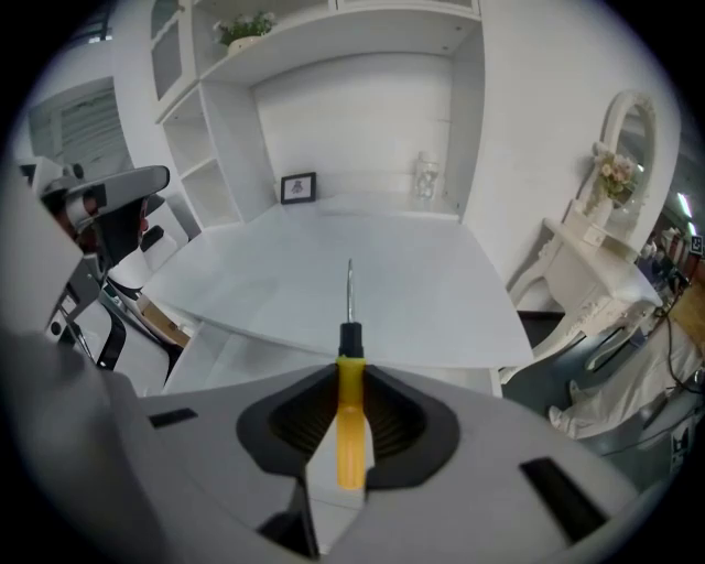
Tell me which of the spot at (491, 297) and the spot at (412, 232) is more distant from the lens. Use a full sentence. Comparing the spot at (412, 232) and the spot at (491, 297), the more distant object is the spot at (412, 232).
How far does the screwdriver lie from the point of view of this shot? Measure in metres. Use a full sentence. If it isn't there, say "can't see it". In this image, the depth of the screwdriver is roughly 0.096 meters.
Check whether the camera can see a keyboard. no
